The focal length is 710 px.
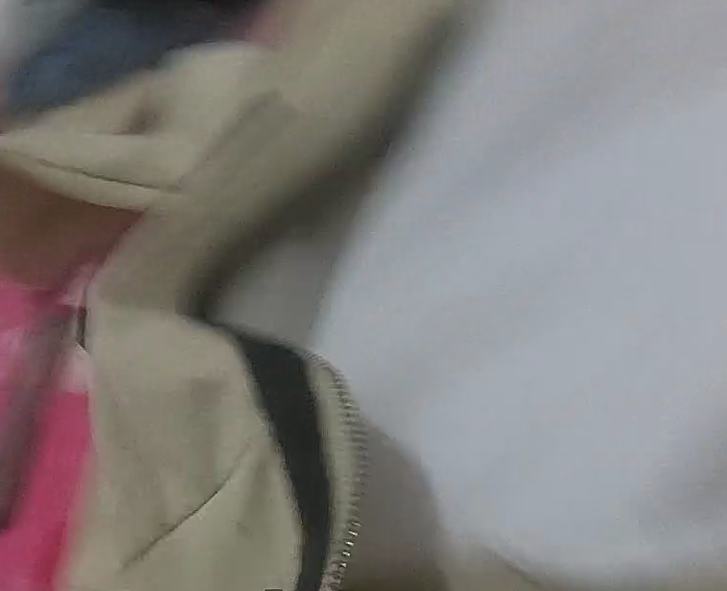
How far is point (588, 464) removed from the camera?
0.579 feet

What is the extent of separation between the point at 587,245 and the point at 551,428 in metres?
0.061

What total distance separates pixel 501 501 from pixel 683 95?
14.5cm

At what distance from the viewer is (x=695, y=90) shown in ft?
0.705

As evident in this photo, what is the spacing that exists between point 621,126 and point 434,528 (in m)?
0.147

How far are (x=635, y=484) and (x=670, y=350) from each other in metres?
0.038

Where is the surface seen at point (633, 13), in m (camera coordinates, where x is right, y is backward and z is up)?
(0.106, -0.257, 0.114)

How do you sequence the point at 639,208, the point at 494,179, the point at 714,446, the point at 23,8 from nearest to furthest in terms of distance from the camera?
the point at 714,446, the point at 639,208, the point at 494,179, the point at 23,8

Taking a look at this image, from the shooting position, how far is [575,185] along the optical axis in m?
0.235

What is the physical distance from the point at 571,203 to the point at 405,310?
0.234 feet

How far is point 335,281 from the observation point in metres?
0.296

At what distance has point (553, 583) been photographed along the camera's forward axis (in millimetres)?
163

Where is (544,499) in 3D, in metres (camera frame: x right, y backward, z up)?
(0.048, -0.180, -0.052)

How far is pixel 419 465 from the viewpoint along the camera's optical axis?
21.7cm

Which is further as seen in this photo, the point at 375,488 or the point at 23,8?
the point at 23,8

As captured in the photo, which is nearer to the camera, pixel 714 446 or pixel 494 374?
pixel 714 446

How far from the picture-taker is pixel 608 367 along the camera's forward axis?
190 millimetres

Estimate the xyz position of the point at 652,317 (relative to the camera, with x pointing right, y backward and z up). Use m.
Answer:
(0.079, -0.188, -0.003)

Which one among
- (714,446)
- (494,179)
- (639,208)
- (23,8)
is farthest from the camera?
(23,8)

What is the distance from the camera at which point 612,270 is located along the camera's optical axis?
0.207 m

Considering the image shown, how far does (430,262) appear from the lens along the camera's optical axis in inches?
10.42

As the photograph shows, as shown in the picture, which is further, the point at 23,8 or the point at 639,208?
the point at 23,8

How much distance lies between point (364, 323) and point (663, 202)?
0.392 ft
